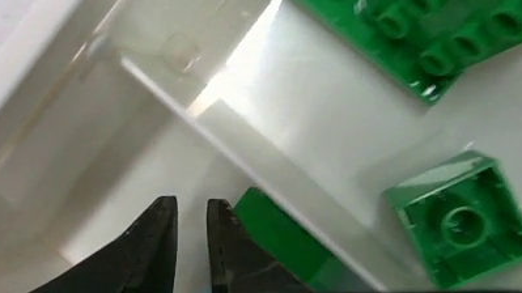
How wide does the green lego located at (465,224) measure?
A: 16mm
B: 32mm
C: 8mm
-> B
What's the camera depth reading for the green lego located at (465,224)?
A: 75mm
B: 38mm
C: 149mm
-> C
